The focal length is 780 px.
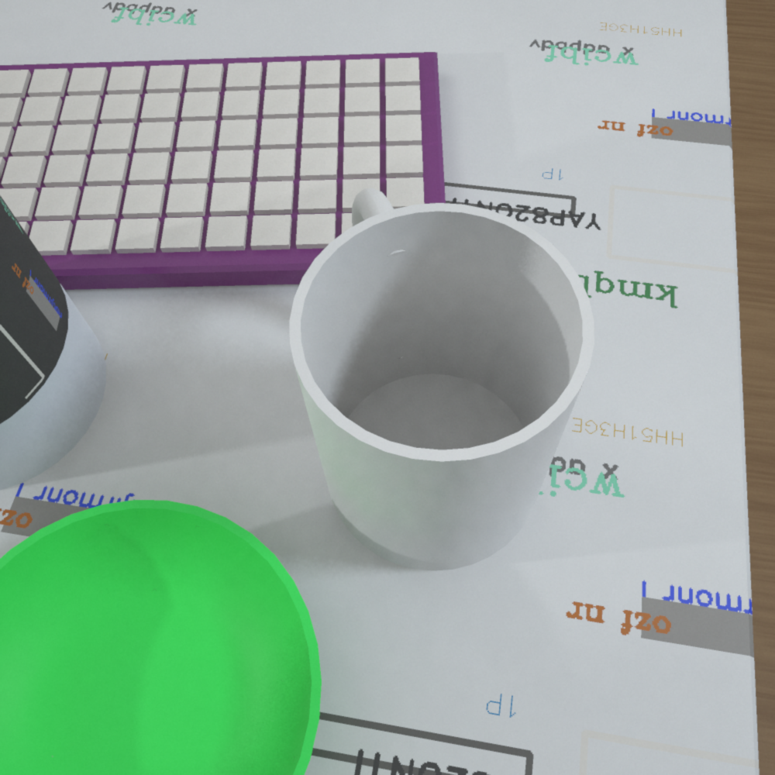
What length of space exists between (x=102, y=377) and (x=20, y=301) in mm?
69

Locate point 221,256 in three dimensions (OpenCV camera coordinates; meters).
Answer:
(-0.070, -0.055, 0.329)

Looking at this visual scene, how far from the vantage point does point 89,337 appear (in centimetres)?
30.8

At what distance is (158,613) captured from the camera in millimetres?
270

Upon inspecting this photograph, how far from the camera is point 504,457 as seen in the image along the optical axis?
19.5cm

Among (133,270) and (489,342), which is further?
(133,270)

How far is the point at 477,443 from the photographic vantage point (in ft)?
0.973

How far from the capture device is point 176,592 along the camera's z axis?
0.272 m

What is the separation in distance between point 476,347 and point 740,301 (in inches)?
35.70

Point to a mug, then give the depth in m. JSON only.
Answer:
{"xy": [438, 374], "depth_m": 0.311}

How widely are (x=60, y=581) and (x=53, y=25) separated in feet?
1.026

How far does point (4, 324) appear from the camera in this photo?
0.244 meters

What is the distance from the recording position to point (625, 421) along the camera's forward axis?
0.303 meters

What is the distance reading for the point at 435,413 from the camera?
30.3cm

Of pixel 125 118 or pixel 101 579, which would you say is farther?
pixel 125 118

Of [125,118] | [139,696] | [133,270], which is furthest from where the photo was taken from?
[125,118]

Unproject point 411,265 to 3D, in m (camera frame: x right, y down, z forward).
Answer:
(0.007, -0.038, 0.247)

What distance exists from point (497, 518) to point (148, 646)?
127 mm
